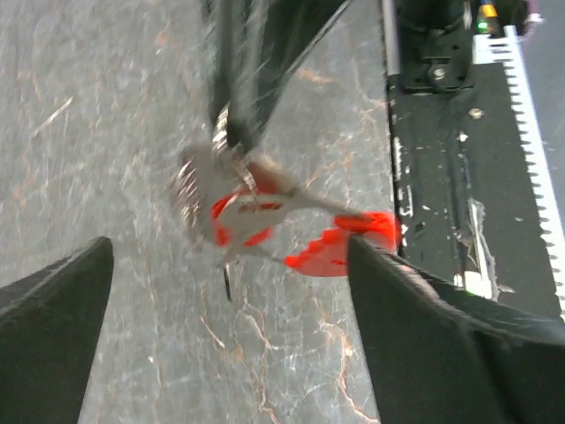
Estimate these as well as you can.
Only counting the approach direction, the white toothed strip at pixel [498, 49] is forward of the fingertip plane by 30 centimeters.
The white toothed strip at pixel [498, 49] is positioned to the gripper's right.
